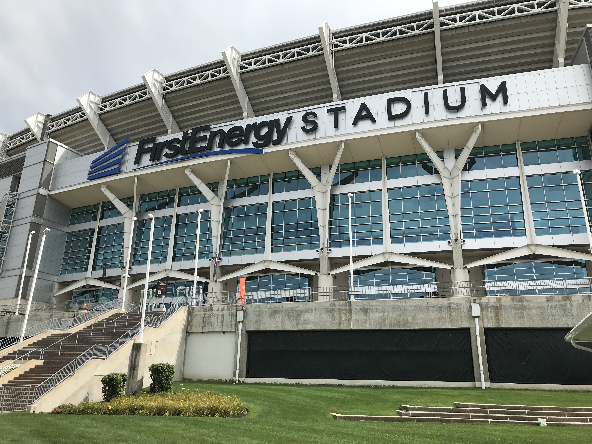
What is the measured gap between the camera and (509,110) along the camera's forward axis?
32750 mm

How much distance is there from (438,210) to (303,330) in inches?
602

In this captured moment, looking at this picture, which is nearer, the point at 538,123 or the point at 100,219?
the point at 538,123

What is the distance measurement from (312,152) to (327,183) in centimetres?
291

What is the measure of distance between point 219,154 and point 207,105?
8880mm

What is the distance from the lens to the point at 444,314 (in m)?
25.5

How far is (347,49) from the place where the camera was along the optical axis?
39.7m

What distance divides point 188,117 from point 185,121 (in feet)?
2.35

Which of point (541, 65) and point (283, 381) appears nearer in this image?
point (283, 381)

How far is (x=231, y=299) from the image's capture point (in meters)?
35.4

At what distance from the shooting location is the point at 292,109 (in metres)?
44.3

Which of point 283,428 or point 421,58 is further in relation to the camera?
point 421,58

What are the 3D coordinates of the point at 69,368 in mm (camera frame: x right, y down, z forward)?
(-10268, 6627, 20141)

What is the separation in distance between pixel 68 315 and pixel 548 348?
111 ft

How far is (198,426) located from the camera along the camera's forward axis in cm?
1312

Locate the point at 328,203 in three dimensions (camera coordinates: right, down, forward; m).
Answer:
(2.74, -1.56, 37.62)

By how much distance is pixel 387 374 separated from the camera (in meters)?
25.5

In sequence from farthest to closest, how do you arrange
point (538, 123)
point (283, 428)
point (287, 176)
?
point (287, 176), point (538, 123), point (283, 428)

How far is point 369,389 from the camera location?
23266 mm

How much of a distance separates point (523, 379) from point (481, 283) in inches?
444

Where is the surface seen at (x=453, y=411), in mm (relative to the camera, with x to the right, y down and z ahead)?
(5624, 6777, 15883)

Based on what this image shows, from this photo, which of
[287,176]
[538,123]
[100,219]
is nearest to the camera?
[538,123]

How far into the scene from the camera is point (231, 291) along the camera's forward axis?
116ft
